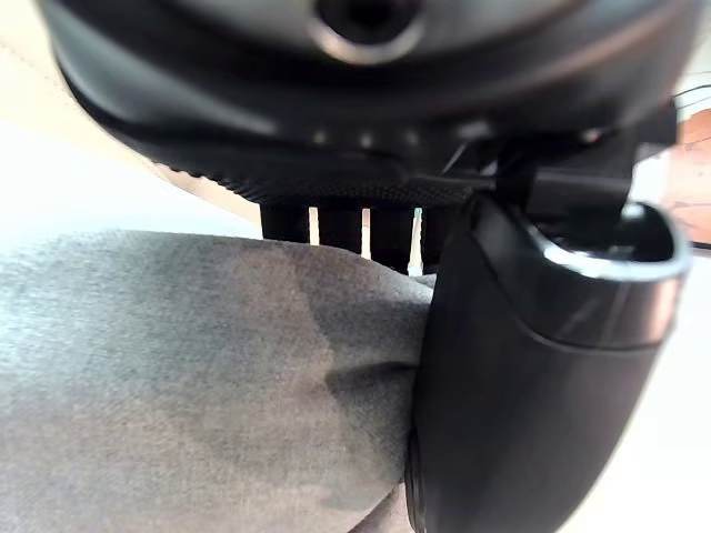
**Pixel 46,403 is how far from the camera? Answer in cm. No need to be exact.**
Roughly 6 cm from the viewpoint.

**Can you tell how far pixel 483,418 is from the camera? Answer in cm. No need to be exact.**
Approximately 5 cm.

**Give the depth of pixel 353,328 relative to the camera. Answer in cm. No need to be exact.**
The camera is 7 cm from pixel 353,328.

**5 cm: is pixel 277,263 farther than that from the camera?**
Yes.

